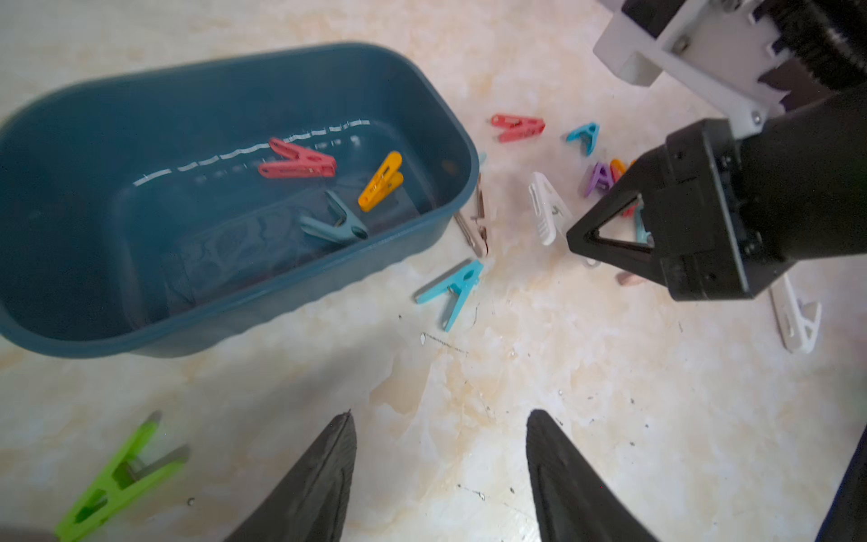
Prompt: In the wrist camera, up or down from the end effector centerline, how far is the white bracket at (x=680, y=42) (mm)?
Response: Up by 110 mm.

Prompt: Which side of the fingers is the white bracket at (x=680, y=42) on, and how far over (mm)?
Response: Right by 115 mm.

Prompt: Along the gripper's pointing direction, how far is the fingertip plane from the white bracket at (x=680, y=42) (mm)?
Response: 107 mm.

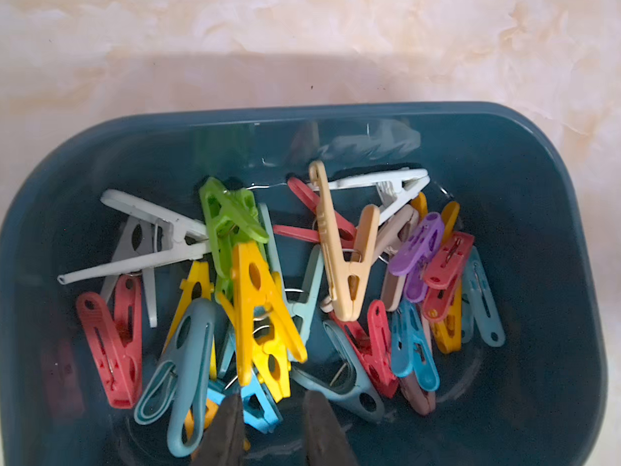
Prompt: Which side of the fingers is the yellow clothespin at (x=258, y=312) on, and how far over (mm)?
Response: Left by 4 mm.

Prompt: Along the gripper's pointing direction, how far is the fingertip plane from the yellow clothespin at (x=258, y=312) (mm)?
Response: 65 mm.

